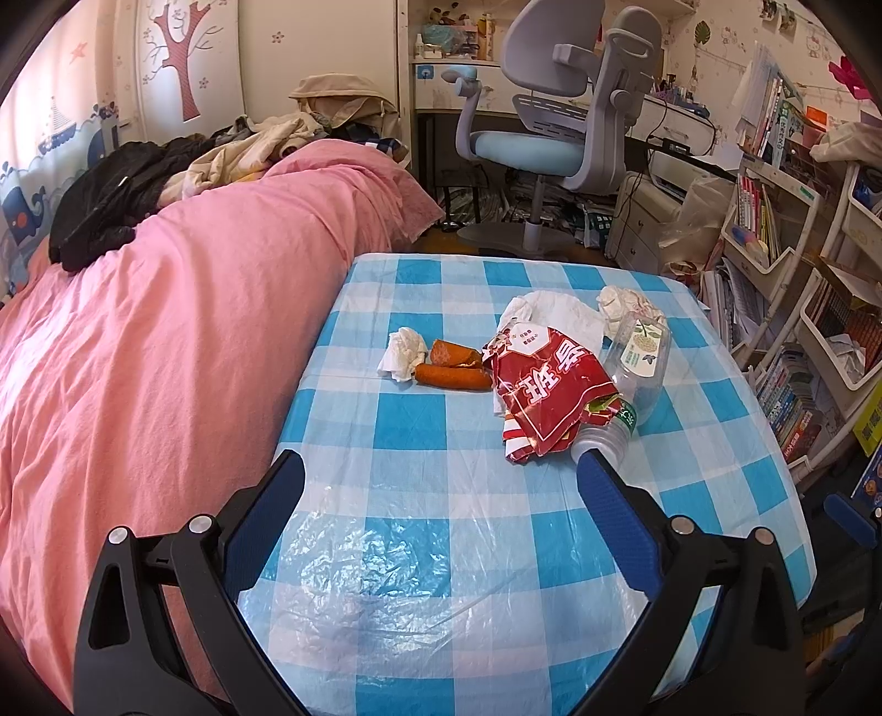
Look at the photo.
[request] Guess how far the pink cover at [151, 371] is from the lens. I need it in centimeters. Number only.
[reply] 22
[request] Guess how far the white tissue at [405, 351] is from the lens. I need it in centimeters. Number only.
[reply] 30
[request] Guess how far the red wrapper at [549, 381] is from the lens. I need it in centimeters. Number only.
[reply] 25
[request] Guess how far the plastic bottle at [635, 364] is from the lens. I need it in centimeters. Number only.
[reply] 24
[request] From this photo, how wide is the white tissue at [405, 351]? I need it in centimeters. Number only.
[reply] 3
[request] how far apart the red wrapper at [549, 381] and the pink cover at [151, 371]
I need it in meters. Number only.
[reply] 0.34
